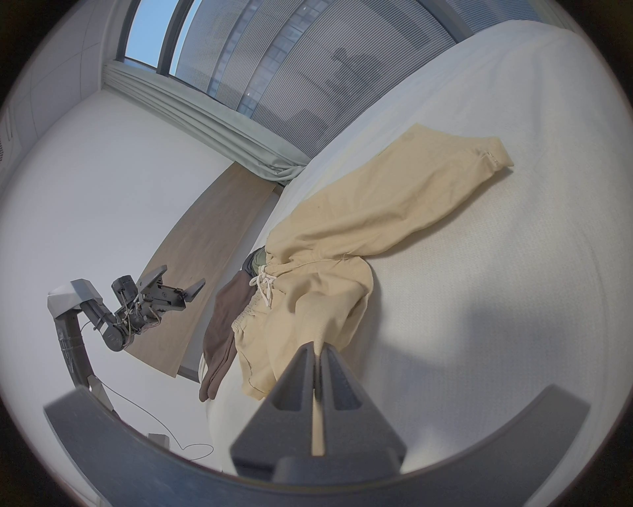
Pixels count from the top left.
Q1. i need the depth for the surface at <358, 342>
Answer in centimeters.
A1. Depth: 14.1 cm.

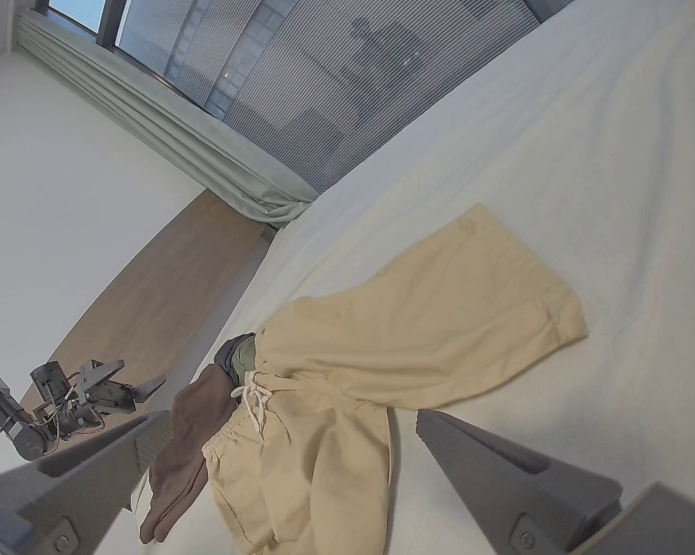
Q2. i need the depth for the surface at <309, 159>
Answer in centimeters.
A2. Depth: 125.9 cm.

